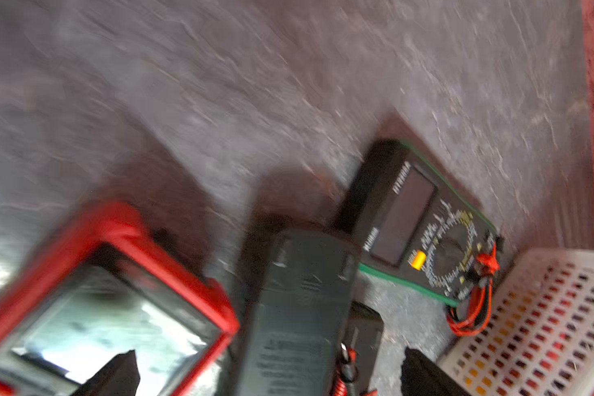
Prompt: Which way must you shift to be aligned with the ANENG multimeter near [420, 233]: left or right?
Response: Right

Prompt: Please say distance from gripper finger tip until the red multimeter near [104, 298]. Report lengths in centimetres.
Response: 6 centimetres

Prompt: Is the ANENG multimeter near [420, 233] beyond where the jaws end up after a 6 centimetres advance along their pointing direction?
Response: Yes

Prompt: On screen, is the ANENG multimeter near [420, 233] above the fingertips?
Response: Yes

